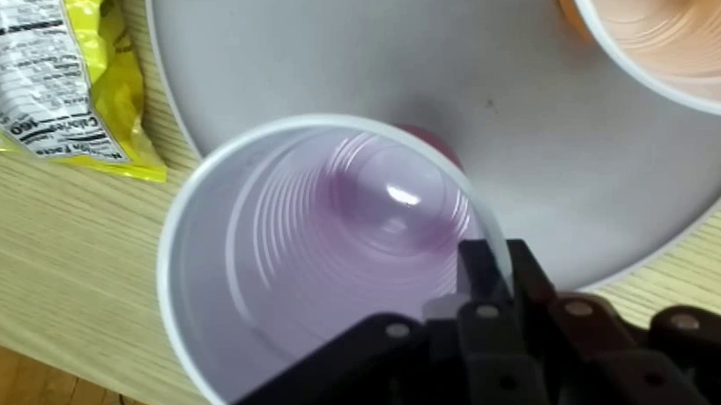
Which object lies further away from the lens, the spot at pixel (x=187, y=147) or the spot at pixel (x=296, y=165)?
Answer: Of the spot at pixel (x=187, y=147) and the spot at pixel (x=296, y=165), the more distant from the viewpoint is the spot at pixel (x=187, y=147).
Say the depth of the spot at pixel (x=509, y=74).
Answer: The photo places the spot at pixel (x=509, y=74) at a depth of 0.273m.
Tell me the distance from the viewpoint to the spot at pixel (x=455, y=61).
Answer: The spot at pixel (x=455, y=61) has a depth from the camera of 0.276m.
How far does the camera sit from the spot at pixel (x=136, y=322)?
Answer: Seen from the camera, the spot at pixel (x=136, y=322) lies at a depth of 0.338m.
